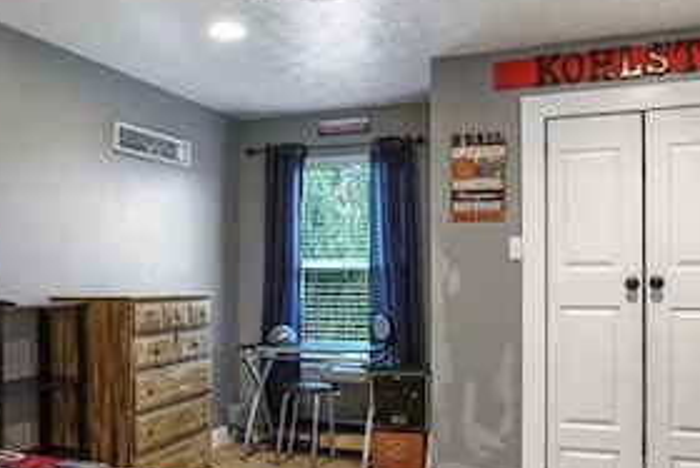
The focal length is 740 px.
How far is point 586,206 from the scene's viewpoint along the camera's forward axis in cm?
396

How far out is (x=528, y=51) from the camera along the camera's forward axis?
4073mm

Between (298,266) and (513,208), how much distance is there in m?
1.97

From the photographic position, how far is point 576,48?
13.1ft

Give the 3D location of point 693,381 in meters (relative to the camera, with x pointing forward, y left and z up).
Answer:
(3.76, -1.67, -0.73)

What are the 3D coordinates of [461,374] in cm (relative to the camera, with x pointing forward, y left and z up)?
(413, -60, -78)

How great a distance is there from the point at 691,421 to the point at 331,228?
9.03 ft

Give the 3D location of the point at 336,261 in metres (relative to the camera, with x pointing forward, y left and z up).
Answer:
(5.56, 0.12, -0.22)

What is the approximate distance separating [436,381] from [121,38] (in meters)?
2.49

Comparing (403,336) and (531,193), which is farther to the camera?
(403,336)

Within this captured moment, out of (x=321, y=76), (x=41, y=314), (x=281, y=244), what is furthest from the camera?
(x=281, y=244)

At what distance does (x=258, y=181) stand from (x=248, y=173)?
109 mm

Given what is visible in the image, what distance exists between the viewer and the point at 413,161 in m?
5.29

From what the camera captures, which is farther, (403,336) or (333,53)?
(403,336)

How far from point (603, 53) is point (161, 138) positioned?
103 inches

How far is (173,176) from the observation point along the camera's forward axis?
4891mm

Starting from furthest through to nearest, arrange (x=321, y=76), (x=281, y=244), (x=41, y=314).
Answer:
(x=281, y=244) → (x=321, y=76) → (x=41, y=314)

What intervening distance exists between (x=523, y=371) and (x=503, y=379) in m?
0.12

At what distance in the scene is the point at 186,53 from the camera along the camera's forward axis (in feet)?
13.2

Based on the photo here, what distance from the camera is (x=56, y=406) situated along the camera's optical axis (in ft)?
11.9

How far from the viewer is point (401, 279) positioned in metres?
5.21

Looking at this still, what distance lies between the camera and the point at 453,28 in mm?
3730

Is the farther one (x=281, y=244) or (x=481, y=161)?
(x=281, y=244)
